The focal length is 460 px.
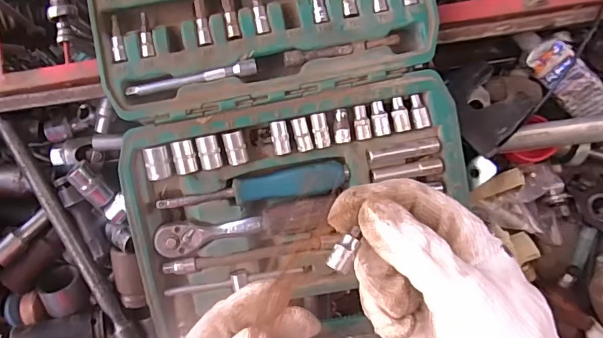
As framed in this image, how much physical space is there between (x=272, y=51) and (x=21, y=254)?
0.283m

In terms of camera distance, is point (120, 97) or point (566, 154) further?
point (566, 154)

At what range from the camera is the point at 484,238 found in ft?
0.832

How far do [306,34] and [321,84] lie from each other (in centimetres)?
4.0

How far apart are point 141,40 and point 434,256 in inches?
9.83

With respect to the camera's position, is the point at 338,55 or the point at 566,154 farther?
the point at 566,154

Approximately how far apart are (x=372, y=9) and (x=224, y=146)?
0.489ft

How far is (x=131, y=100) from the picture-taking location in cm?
33.4

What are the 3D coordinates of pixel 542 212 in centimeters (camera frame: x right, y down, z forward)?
(21.5, 3.9, 46.5)

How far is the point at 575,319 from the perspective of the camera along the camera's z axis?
446 mm

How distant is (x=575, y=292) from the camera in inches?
18.57

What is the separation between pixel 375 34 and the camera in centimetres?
34.7

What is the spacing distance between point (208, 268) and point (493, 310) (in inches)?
8.14

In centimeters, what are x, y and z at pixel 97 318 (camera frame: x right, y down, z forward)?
(-18.2, 13.3, 38.8)

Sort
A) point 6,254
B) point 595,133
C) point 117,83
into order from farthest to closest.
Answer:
point 595,133 > point 6,254 > point 117,83

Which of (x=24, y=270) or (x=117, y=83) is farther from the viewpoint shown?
(x=24, y=270)

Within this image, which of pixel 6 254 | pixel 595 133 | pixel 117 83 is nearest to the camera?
pixel 117 83

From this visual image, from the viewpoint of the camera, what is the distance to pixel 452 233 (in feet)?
0.839

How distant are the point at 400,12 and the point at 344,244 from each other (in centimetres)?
19.3

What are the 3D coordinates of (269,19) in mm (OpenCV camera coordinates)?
(-25, -112, 340)

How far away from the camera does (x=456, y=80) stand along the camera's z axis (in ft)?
1.339

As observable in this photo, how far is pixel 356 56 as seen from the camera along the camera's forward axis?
34.6 cm

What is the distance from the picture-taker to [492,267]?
0.240 m
